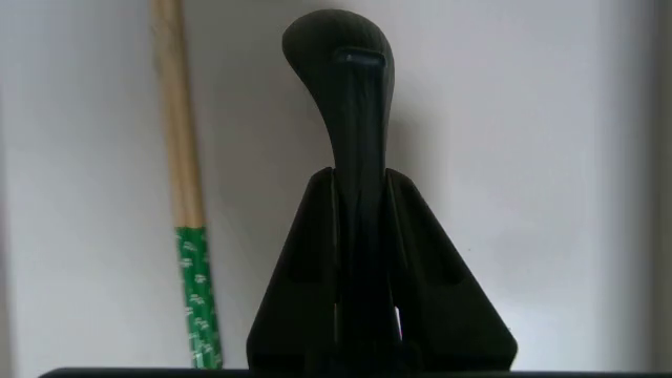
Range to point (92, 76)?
About 144mm.
